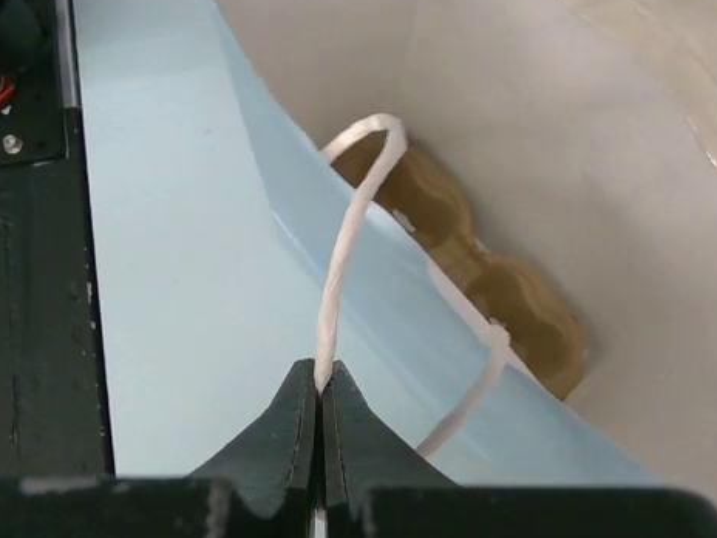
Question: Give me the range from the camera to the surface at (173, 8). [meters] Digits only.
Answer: 0.492

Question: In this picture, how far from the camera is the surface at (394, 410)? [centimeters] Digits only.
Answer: 41.8

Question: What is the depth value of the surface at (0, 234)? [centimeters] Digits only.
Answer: 43.7

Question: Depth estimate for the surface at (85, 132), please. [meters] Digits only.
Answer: 0.464

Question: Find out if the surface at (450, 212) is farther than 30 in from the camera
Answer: Nope

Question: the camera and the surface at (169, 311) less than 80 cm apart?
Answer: Yep

